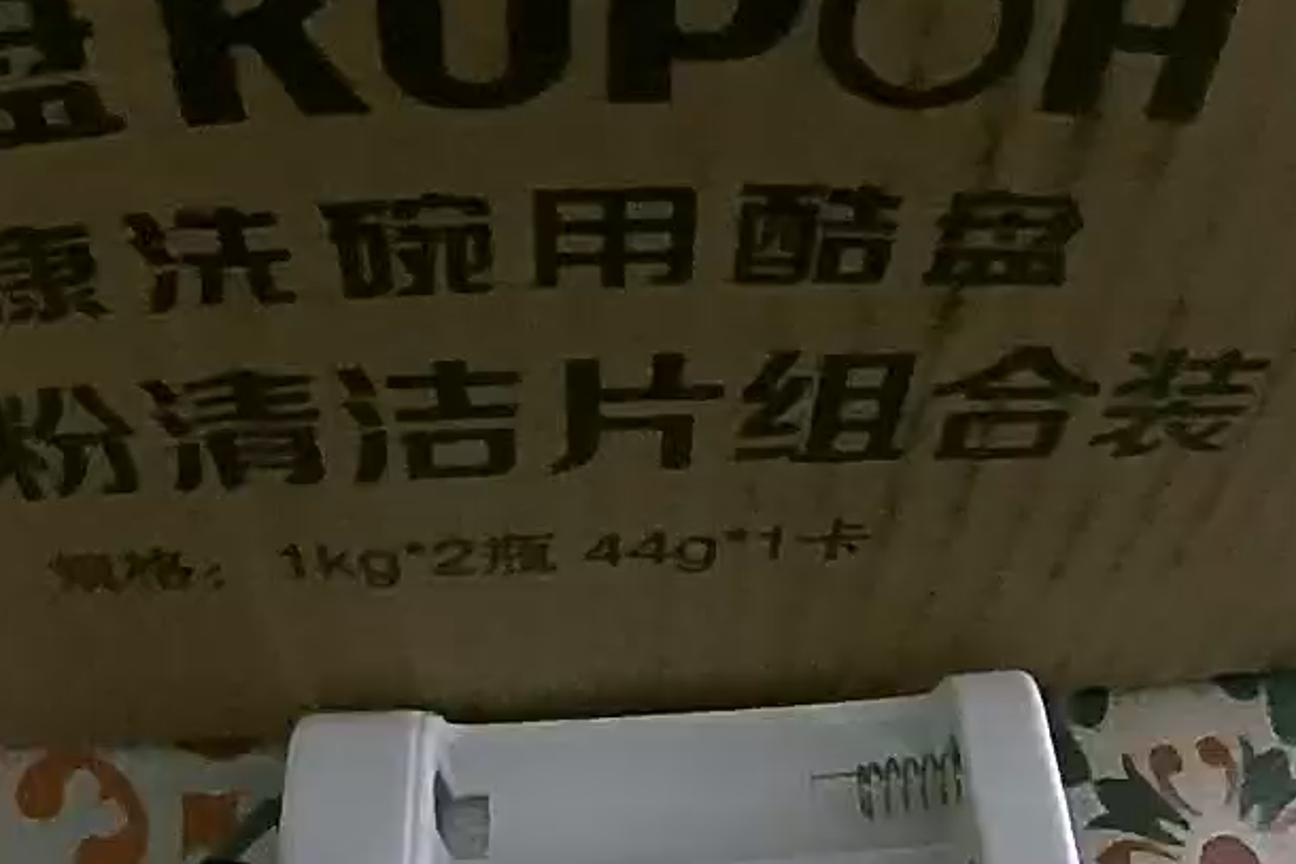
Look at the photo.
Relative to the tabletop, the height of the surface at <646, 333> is 63 millimetres.
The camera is 125 millimetres above the tabletop.
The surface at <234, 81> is 86 millimetres above the tabletop.
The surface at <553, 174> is 77 millimetres above the tabletop.
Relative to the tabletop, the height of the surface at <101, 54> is 88 millimetres.
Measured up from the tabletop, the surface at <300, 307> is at 67 millimetres.
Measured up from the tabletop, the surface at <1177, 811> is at 0 millimetres.
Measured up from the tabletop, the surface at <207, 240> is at 73 millimetres.
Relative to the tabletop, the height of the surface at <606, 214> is 73 millimetres.
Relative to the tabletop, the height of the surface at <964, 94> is 83 millimetres.
